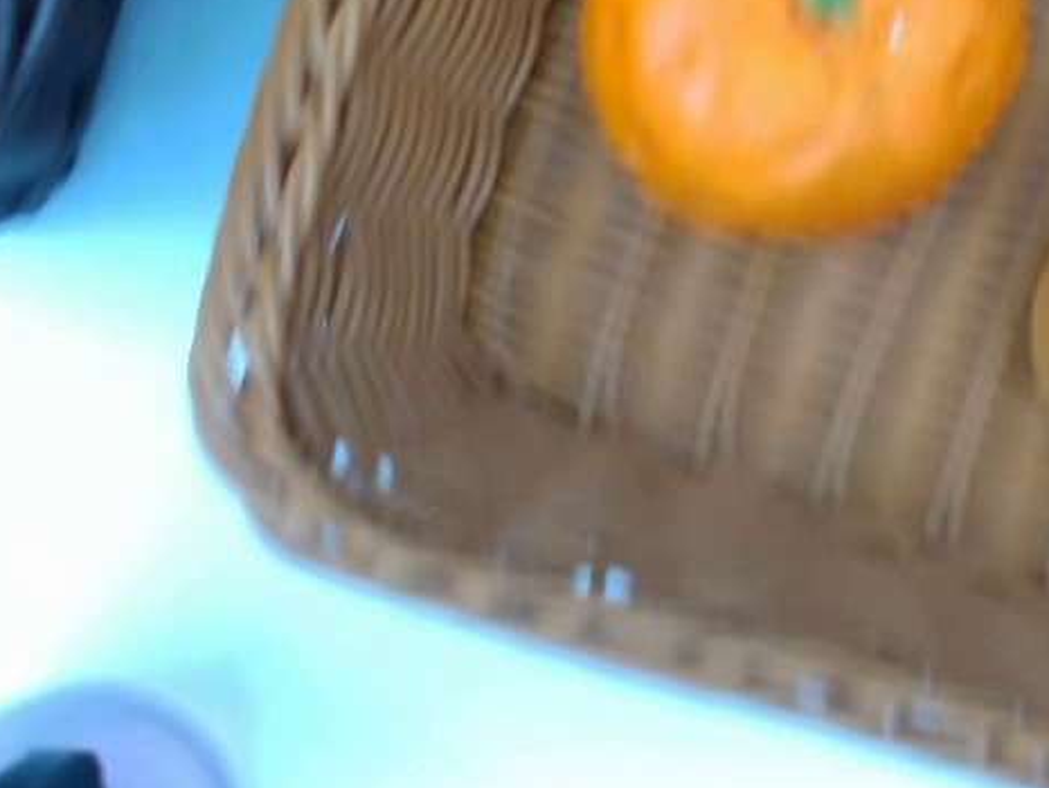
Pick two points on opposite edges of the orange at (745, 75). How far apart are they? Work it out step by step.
Real size ≈ 8.0 cm
Endpoints: (584, 75), (1020, 75)
Apparent size = 1020 - 584 = 436 px
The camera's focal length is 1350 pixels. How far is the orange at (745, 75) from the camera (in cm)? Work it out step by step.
Distance from the camera = focal length × real size / apparent size = 1350 × 8.0 / 436 = 24.8 cm
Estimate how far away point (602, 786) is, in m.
0.29
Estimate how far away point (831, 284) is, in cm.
28.8
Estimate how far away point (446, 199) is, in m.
0.27
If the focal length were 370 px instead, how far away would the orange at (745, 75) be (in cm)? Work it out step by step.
Distance from the camera = focal length × real size / apparent size = 370 × 8.0 / 436 = 6.8 cm
